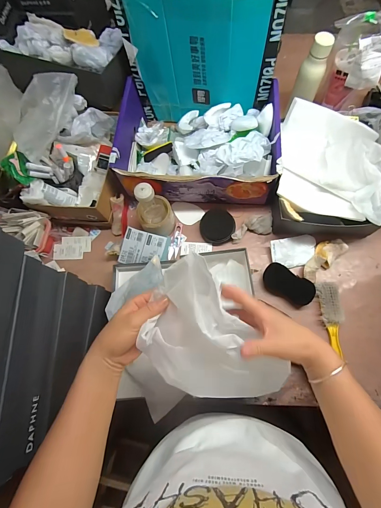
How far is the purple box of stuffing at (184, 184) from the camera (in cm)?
70.4
